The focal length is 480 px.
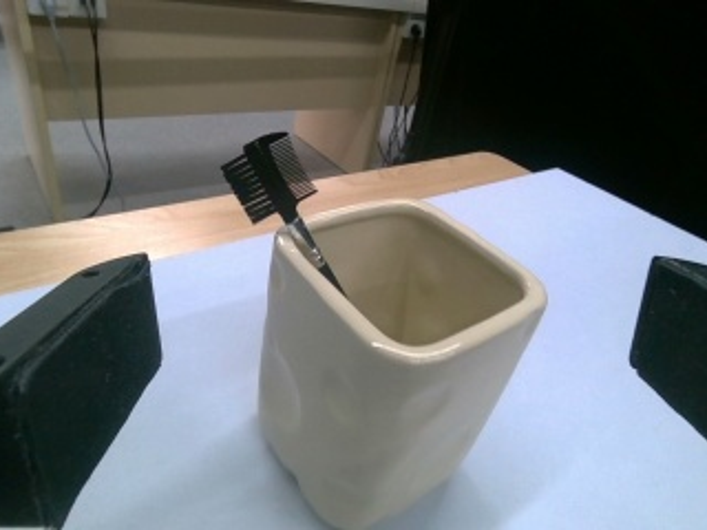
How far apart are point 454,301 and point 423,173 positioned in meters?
0.380

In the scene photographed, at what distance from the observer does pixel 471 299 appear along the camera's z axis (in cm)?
20.2

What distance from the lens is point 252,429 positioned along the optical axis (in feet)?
0.755

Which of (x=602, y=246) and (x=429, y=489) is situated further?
(x=602, y=246)

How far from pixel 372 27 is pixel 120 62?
89.3 cm

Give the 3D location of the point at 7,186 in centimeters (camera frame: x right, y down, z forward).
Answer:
(-121.6, -27.6, 165.0)

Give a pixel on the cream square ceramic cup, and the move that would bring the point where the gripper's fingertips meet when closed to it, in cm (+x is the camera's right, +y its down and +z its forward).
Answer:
(396, 365), offset (0.4, 2.6, 2.3)

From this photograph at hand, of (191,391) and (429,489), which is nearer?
(429,489)

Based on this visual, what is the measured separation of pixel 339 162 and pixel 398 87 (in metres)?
0.437

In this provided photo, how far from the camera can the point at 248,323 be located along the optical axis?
28.8 cm

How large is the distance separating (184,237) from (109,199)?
1473 mm

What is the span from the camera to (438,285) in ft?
0.713

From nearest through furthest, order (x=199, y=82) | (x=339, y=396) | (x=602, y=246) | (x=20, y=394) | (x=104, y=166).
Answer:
(x=20, y=394), (x=339, y=396), (x=602, y=246), (x=199, y=82), (x=104, y=166)

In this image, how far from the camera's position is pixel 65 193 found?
1640 mm

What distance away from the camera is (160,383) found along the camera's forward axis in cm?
24.1

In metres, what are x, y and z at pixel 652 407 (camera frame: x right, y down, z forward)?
(0.182, 0.087, 0.293)

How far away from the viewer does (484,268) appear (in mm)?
191

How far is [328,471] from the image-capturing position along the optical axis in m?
0.178
